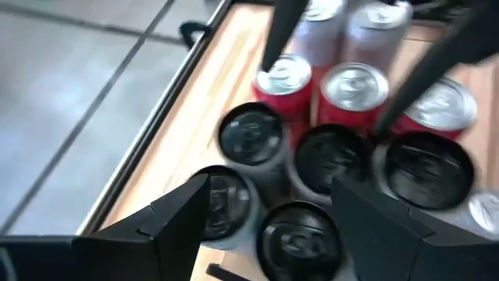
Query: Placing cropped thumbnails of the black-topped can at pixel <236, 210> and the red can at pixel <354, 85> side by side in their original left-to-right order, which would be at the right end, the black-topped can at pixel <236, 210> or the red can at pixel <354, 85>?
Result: the red can
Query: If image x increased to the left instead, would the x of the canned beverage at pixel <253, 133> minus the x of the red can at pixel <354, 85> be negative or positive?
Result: positive
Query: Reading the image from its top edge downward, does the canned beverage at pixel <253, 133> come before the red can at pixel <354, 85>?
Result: no
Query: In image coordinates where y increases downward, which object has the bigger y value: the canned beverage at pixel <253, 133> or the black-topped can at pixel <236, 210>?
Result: the black-topped can
